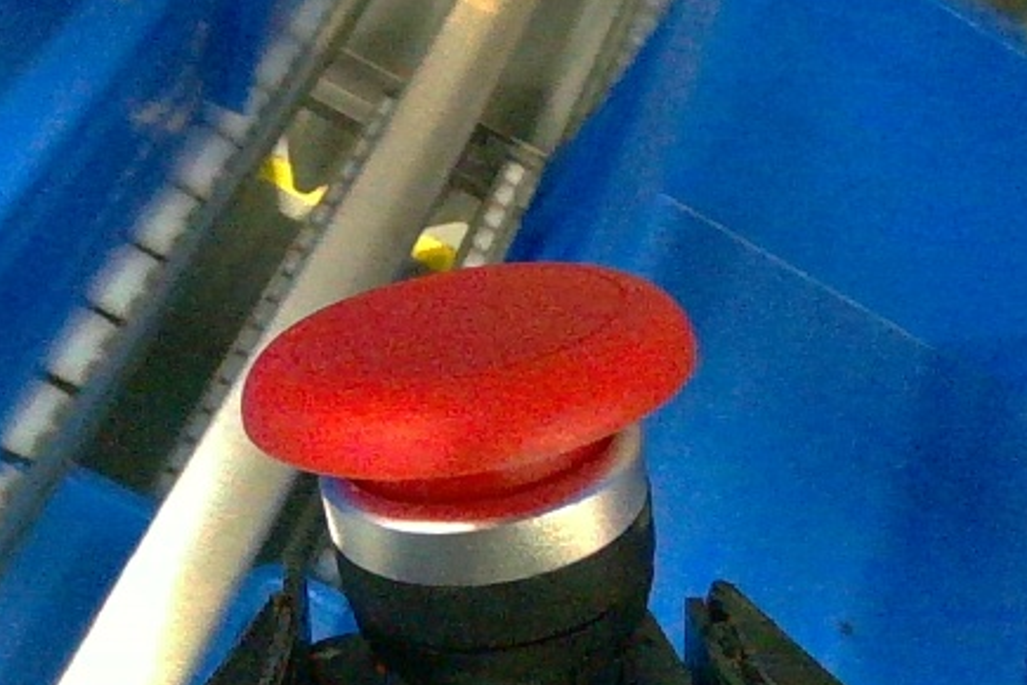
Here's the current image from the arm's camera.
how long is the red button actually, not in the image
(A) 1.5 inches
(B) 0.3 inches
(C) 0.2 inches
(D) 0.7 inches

A

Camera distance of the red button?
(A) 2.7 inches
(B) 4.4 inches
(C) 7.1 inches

A

